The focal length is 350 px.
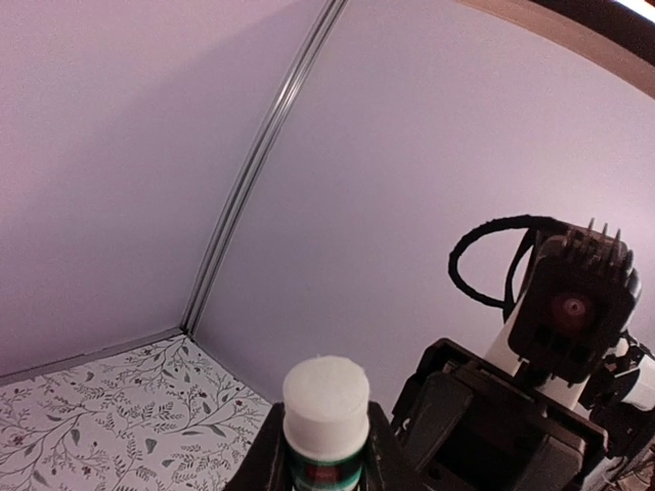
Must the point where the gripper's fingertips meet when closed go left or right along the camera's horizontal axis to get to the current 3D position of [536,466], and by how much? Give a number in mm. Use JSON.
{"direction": "right", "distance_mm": 77}

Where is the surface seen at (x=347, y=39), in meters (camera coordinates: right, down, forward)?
(0.049, -0.434, 0.667)

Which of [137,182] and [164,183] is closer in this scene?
[137,182]

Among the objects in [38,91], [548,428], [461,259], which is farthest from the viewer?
[461,259]

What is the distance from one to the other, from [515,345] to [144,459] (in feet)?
1.715

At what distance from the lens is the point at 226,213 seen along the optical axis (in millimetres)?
745

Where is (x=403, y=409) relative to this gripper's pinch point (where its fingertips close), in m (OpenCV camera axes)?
(0.040, 0.035, 0.068)

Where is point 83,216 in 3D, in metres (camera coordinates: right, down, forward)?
(-0.357, -0.036, 0.432)

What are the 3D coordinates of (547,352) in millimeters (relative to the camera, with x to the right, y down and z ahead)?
(76, 38, 99)

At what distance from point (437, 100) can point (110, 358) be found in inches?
31.06

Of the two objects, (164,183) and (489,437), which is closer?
(489,437)

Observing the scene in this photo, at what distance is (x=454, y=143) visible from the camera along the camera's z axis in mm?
596

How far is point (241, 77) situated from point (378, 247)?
0.407 m

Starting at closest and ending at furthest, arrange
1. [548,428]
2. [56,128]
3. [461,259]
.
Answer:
1. [548,428]
2. [56,128]
3. [461,259]

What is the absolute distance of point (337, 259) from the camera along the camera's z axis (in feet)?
2.220

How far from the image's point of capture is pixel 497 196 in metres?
0.571

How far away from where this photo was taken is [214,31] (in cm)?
46.9

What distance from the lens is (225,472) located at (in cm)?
45.1

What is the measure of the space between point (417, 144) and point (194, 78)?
0.410m

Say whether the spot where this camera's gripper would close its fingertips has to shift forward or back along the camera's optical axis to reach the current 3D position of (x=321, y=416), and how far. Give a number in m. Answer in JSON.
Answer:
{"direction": "back", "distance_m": 0.034}

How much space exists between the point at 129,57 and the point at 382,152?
0.466 metres

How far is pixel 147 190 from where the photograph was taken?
527mm

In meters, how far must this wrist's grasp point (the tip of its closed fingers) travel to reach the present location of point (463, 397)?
0.064

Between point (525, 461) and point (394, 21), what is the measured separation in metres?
0.764

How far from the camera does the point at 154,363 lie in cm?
60.3

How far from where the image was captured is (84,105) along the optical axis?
353mm

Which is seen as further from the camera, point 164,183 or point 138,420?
point 164,183
